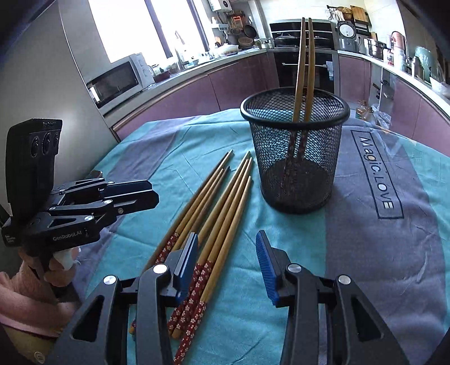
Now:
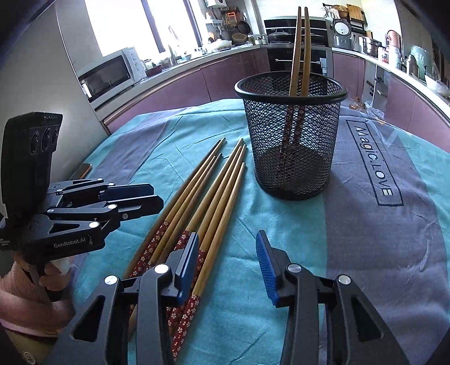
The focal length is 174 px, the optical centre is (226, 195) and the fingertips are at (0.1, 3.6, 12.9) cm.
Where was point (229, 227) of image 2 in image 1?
[235, 240]
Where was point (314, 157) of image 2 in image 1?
[316, 173]
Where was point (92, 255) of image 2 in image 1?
[104, 261]
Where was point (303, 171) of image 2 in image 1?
[306, 187]
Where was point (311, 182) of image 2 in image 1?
[313, 197]
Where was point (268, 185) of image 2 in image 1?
[273, 199]
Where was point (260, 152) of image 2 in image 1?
[265, 169]
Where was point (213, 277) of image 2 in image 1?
[219, 286]
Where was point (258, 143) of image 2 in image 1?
[263, 161]
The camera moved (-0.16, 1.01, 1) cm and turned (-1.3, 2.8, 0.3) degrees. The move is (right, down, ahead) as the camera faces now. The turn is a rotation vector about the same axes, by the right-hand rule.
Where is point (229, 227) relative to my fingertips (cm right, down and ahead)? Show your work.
Same point in image 1: (235, 240)
Lens distortion: small
Corrected for the turn = (235, 240) rotated by (1.3, -2.8, -0.3) degrees = (227, 236)
Shift in y = 236 - 227 = 9 px, too small to triangulate
Depth by eye: about 15.2 cm
Right of the camera = (x - centre x) * depth / focal length = (229 - 226) * 15.2 / 174 = 0.3 cm
Down from the camera = (y - centre y) * depth / focal length = (227 - 195) * 15.2 / 174 = 2.8 cm
Offset = (right, down, depth) - fingertips = (0.3, 2.8, 15.2) - (0.1, 3.6, 12.9) = (0.2, -0.8, 2.3) cm
Is that point where the fingertips would close? no
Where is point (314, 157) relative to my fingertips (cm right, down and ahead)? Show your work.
Same point in image 1: (316, 173)
Lens distortion: too large to triangulate
Depth by eye: about 12.0 cm
Right of the camera: about 6.8 cm
Down from the camera: about -2.9 cm
Offset = (right, down, depth) - fingertips = (6.8, -2.9, 12.0) - (0.1, 3.6, 12.9) = (6.7, -6.5, -0.9) cm
Is that point where the fingertips would close? no
